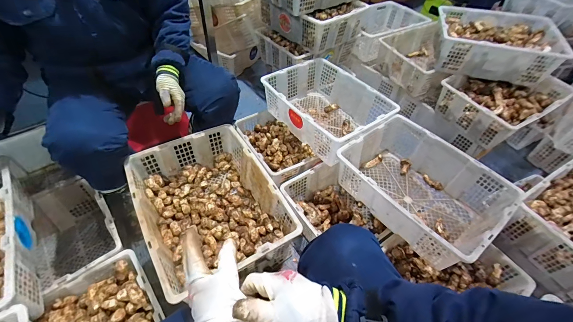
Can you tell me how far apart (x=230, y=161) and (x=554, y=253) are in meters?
1.031

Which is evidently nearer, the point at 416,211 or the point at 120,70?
the point at 120,70

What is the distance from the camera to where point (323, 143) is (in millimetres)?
1025

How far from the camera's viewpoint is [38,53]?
0.780 meters

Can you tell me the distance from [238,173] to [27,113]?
0.869 meters

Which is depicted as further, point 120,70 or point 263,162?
point 263,162

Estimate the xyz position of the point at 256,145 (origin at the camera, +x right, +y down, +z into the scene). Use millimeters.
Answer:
(-129, -64, 1170)

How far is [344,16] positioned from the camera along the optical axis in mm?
1219

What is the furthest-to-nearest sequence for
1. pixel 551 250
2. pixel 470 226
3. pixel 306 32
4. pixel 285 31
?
pixel 285 31, pixel 306 32, pixel 470 226, pixel 551 250

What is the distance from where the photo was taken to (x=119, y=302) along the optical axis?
0.740 m

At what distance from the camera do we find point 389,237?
920 mm

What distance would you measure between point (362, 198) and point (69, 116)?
89.1 centimetres

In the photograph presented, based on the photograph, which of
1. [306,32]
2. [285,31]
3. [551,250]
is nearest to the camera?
[551,250]

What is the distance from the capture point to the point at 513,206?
793 millimetres

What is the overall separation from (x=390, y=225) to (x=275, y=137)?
0.574m

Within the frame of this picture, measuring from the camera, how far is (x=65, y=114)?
70.1 centimetres

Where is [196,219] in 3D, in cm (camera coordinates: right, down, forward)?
(-27.4, 18.0, 84.7)

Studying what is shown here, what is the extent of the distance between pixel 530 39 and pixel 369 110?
0.737 m

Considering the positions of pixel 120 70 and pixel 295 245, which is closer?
pixel 120 70

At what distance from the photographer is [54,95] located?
2.790 feet

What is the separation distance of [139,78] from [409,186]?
1.025m

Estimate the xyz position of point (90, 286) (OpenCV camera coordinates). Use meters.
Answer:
(-0.545, 0.349, 0.767)

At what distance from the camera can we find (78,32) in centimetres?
69.7
